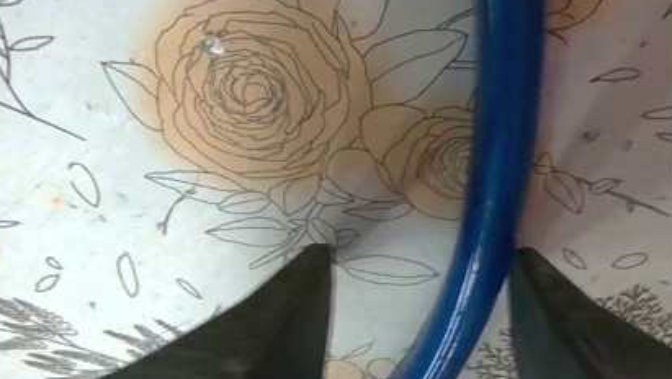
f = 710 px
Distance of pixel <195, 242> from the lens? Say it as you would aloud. sixteen centimetres
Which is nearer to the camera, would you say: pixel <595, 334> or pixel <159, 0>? pixel <595, 334>
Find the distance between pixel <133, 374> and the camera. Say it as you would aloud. eight centimetres
